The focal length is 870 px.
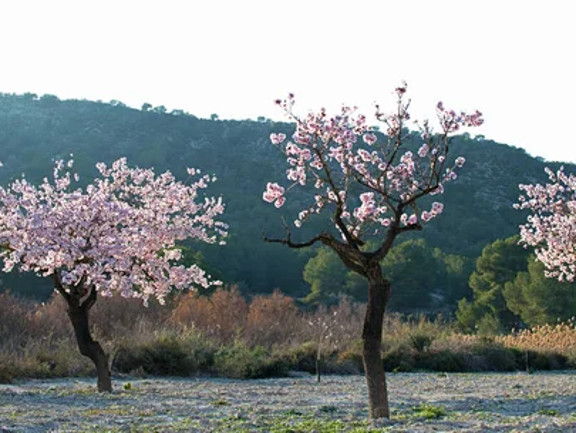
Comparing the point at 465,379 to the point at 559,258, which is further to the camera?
the point at 465,379

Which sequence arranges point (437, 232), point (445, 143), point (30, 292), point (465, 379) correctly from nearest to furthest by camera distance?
point (445, 143), point (465, 379), point (30, 292), point (437, 232)

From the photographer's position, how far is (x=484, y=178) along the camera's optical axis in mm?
61541

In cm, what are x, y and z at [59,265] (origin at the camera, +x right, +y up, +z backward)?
(-281, -60, -1081)

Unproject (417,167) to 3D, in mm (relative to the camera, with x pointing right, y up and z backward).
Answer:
(1410, 535, -9401)

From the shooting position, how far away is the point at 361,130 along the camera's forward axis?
880 centimetres

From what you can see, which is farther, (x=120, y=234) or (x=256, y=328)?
(x=256, y=328)

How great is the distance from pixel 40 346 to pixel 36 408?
6.35 m

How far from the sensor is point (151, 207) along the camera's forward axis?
1243 centimetres

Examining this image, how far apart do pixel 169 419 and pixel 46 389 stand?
4.26 metres

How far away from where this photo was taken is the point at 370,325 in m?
8.40

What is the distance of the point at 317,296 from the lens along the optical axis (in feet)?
132

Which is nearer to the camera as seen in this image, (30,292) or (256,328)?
(256,328)

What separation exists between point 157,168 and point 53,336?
3721cm

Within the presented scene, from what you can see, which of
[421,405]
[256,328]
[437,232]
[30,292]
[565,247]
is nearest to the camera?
[421,405]

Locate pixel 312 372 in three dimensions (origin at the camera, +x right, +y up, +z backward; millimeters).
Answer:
(502, -3225, -17964)

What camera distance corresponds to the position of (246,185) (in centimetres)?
5664

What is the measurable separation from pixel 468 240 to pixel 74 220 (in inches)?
1701

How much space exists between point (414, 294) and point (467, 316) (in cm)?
575

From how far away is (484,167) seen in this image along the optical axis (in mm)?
63864

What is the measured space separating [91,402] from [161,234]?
2.56 m

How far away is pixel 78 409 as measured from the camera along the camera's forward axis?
1000 cm

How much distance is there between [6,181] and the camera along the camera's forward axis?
50.6 metres
